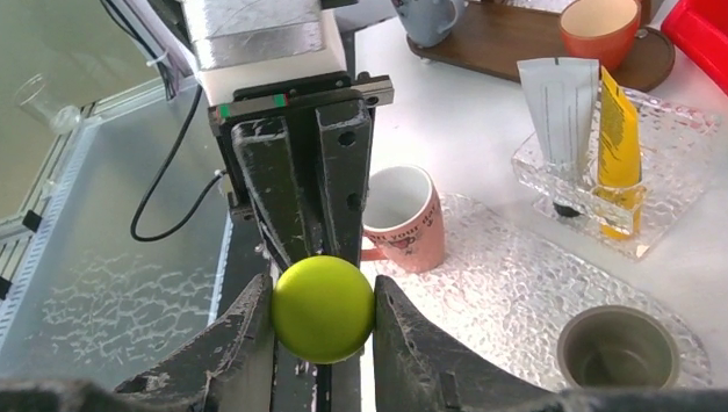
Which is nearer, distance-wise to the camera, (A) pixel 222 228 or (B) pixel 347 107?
(B) pixel 347 107

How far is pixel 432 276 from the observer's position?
0.45m

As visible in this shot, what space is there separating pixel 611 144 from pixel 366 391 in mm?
262

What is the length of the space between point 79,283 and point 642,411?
2.377 feet

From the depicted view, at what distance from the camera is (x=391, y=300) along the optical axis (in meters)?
0.12

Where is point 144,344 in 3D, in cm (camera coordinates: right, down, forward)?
(-24.0, 15.1, 52.5)

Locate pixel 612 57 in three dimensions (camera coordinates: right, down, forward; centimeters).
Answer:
(22.2, -13.3, 46.7)

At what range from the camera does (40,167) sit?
2.947 ft

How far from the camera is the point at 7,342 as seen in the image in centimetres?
61.4

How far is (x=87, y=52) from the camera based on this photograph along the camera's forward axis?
0.87 meters

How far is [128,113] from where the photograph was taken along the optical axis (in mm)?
886

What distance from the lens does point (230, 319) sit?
10.2 cm

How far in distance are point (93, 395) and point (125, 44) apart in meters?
0.96

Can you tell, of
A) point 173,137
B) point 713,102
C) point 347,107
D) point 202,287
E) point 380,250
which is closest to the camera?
point 347,107

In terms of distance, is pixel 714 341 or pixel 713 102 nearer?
pixel 714 341

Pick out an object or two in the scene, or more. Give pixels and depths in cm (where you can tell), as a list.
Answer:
- olive cup (618,348): 34.3 cm
- yellow tube (617,147): 33.3 cm
- small glass holder (667,176)
- glass tray (531,287)
- pink mug (397,222)

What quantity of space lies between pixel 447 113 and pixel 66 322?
52.9cm

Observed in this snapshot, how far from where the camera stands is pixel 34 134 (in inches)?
36.50
